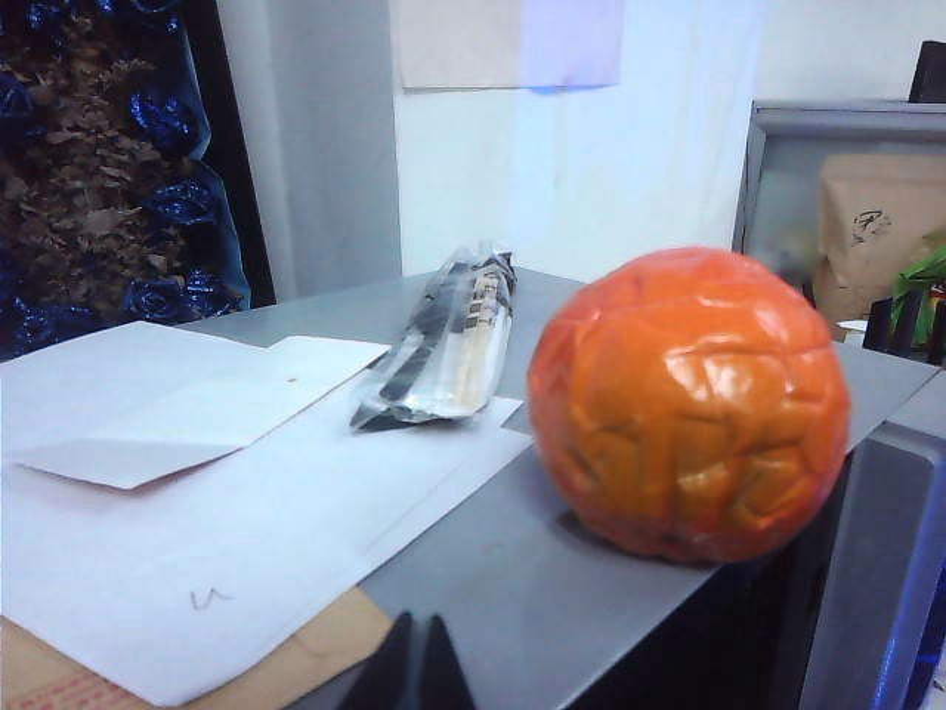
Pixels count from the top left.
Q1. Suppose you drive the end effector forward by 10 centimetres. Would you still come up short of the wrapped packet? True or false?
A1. True.

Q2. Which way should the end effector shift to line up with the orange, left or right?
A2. Right.

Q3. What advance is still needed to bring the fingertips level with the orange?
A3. 5.0 centimetres.

